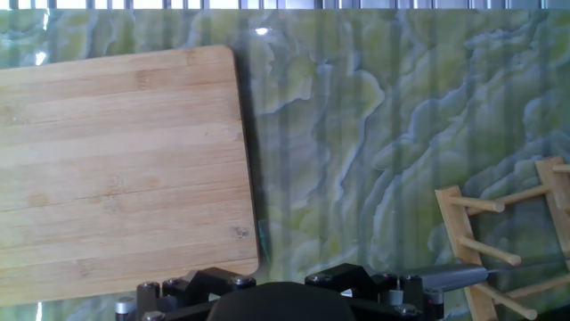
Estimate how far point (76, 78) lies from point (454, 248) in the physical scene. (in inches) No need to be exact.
Approximately 17 inches
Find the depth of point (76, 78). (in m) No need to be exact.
Approximately 0.40 metres
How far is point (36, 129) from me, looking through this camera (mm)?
Approximately 403 millimetres
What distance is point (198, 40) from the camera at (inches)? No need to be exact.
Approximately 17 inches
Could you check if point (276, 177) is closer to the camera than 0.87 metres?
Yes
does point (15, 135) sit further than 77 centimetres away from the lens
No
